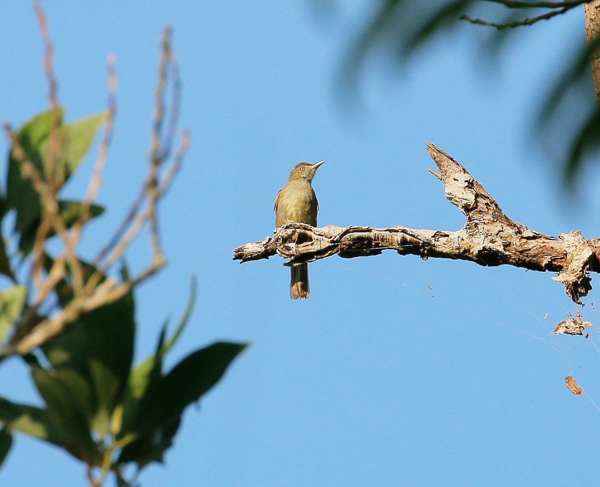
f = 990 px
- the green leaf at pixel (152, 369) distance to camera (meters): 0.92
